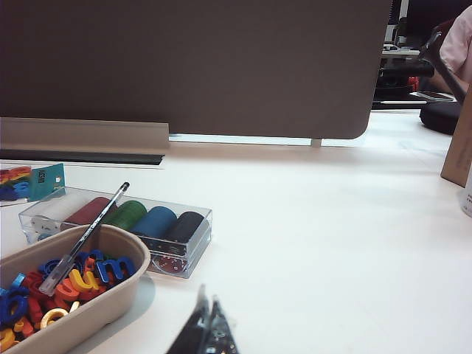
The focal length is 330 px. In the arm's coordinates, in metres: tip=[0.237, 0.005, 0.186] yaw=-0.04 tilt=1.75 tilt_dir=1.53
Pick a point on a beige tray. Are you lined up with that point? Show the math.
Beige tray: at (103, 306)
Going straight down, the gripper lands: below the picture
Offset right in the picture ~ -0.099 m
Offset up in the picture ~ 0.134 m
Picture right, in the arm's axes = (cos(yaw), sin(yaw)) = (cos(-0.04), sin(-0.04)) = (0.999, -0.040)
Picture up, in the arm's axes = (-sin(yaw), cos(yaw)) = (0.040, 0.999)
Move = offset right * picture right + offset up * picture up = -0.099 * (0.999, -0.040) + 0.134 * (0.040, 0.999) = (-0.094, 0.138) m
New position = tip + move = (0.237, 0.005) + (-0.094, 0.138) = (0.143, 0.143) m
Length of the move = sqrt((-0.094)**2 + 0.138**2) = 0.167 m
Lined up (within 0.02 m)? 0.167 >= 0.02, so no
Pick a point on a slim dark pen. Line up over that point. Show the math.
Slim dark pen: at (82, 240)
Going straight down, the gripper lands: below the picture
Offset right in the picture ~ -0.145 m
Offset up in the picture ~ 0.202 m
Picture right, in the arm's axes = (cos(yaw), sin(yaw)) = (cos(-0.04), sin(-0.04)) = (0.999, -0.040)
Picture up, in the arm's axes = (-sin(yaw), cos(yaw)) = (0.040, 0.999)
Move = offset right * picture right + offset up * picture up = -0.145 * (0.999, -0.040) + 0.202 * (0.040, 0.999) = (-0.137, 0.208) m
New position = tip + move = (0.237, 0.005) + (-0.137, 0.208) = (0.100, 0.213) m
Length of the move = sqrt((-0.137)**2 + 0.208**2) = 0.249 m
Lined up to begin with (within 0.02 m)? 0.249 >= 0.02, so no
